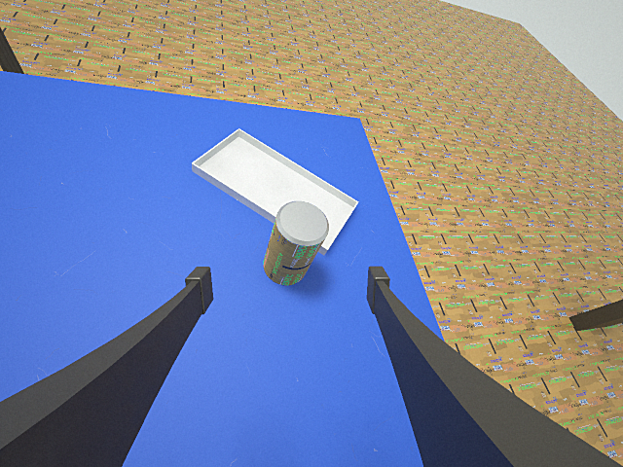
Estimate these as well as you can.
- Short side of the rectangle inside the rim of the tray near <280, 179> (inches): 4.8 in
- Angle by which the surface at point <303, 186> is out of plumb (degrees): 90°
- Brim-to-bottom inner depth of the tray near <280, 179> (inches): 0.7 in
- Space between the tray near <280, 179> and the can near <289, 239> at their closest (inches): 0.9 in
